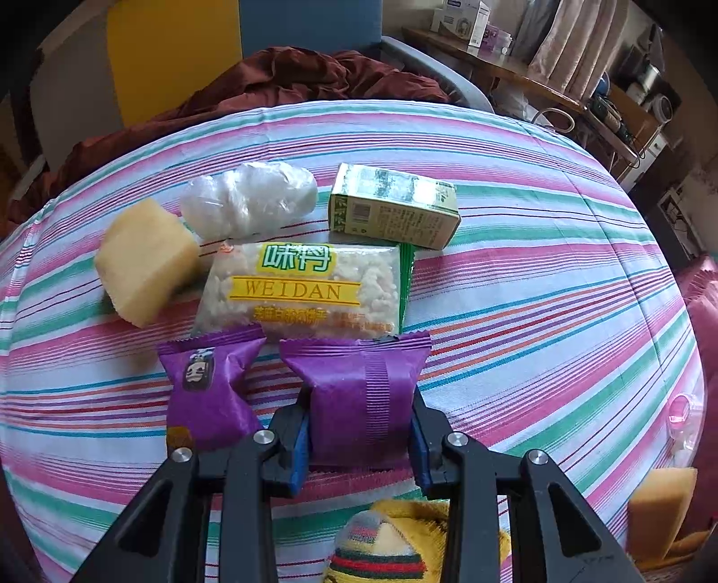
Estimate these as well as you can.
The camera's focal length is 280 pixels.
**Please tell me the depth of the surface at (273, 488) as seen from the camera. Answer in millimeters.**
64 millimeters

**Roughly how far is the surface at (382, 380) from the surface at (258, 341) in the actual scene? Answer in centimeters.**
5.4 centimeters

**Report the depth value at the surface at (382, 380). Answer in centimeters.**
9.2 centimeters

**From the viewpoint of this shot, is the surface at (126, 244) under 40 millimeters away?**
no

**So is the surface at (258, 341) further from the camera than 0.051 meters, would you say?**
yes

